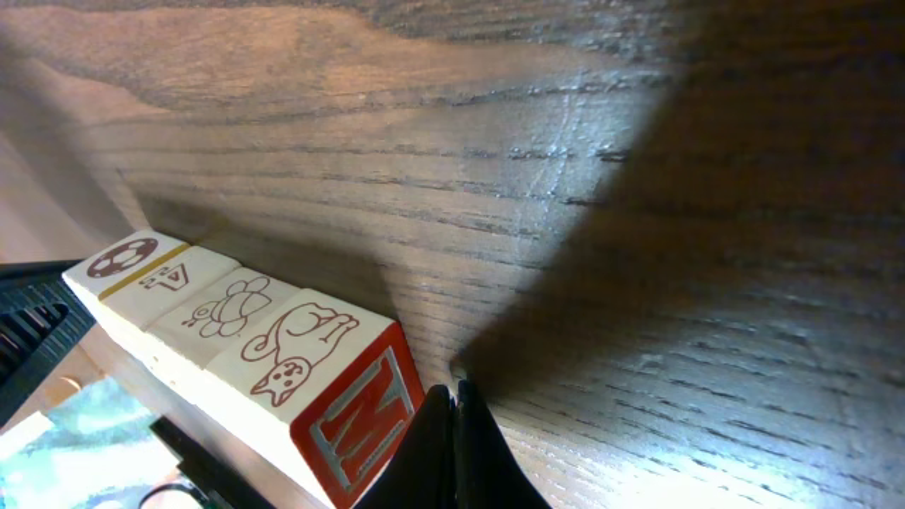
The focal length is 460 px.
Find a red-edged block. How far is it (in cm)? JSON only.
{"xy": [347, 431], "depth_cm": 8.8}
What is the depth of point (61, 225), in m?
0.262
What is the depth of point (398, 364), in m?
0.097
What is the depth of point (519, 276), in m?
0.067
